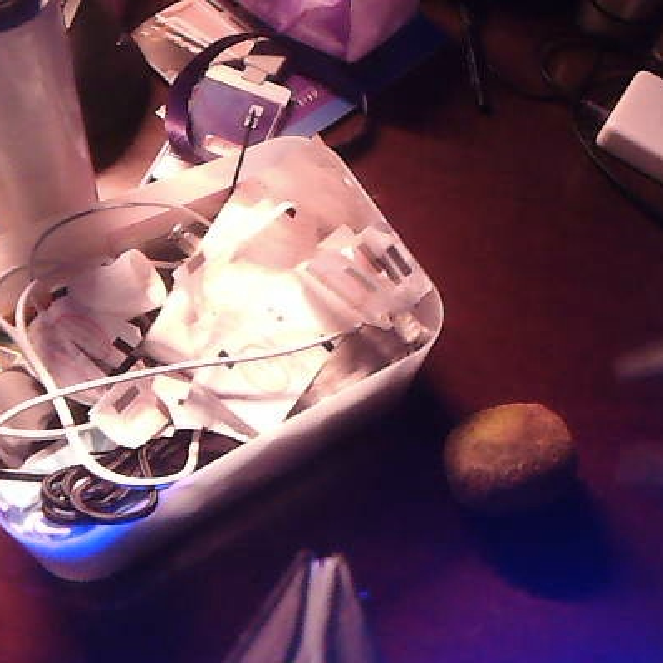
Would lining up on the box at x=298, y=168 mean heading right? Answer yes or no. Answer: no
Robot, how far forward along the tool axis is the box at x=298, y=168 from your fingertips (cm)? Answer: 32.0
